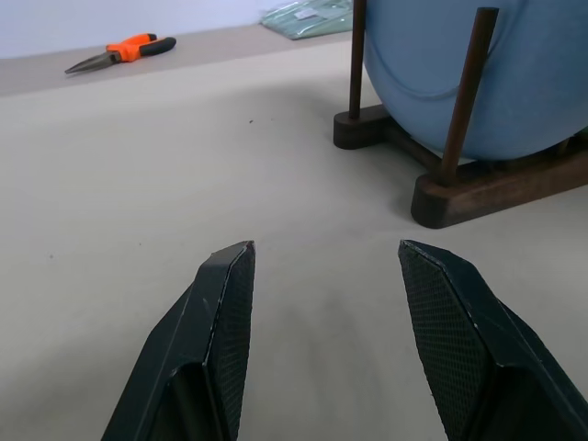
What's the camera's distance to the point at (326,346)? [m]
0.125m

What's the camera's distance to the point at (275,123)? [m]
0.280m

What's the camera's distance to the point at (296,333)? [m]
0.129m

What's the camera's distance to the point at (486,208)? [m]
0.186m

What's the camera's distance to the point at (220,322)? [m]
0.066m

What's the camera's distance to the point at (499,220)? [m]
0.184m

